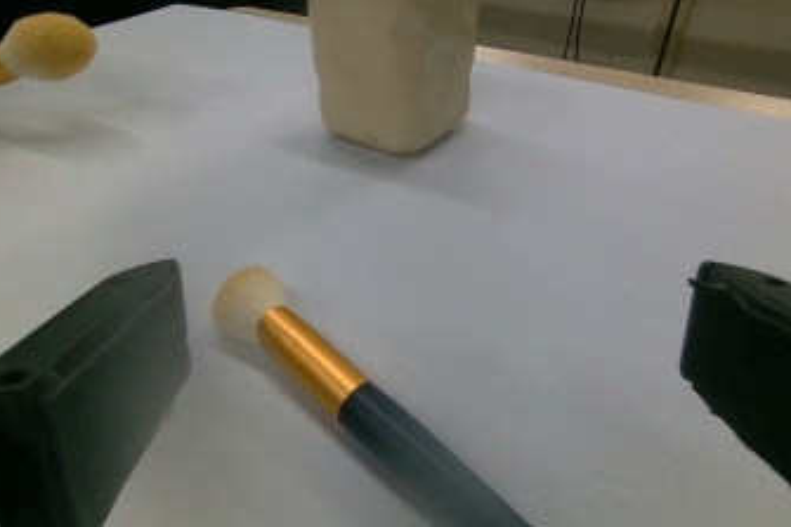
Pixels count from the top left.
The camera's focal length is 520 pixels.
Jaw opening for the gold ferrule located at column 301, row 350 (cm)? Number only. 1.6
What's the distance between the brush located at column 253, row 315 and the gold ferrule located at column 301, row 350 (cm)? Number only. 2.4
